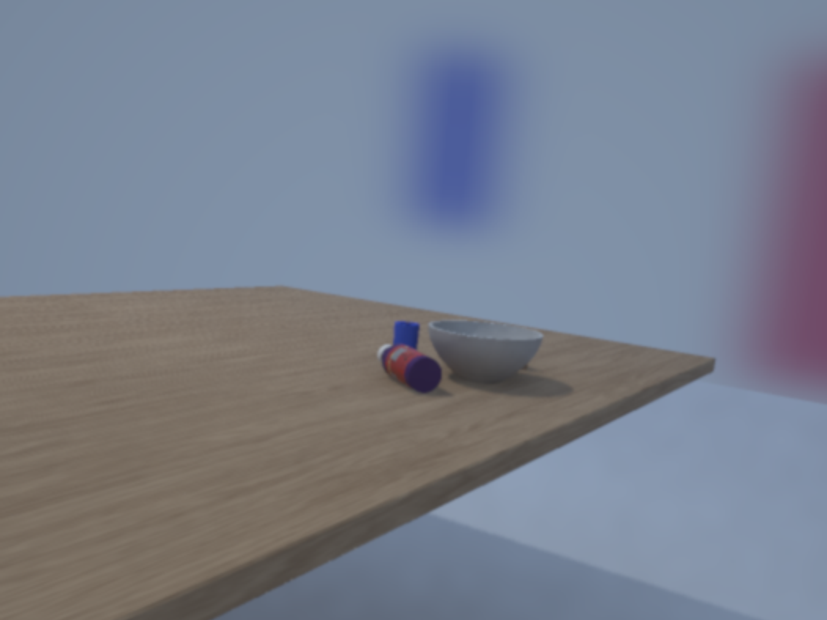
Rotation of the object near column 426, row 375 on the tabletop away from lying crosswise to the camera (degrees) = 67
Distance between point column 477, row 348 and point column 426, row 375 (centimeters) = 8.9
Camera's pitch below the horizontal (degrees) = 7
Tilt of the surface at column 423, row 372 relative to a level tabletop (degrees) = 90
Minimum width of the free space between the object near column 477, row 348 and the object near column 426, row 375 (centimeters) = 3.2
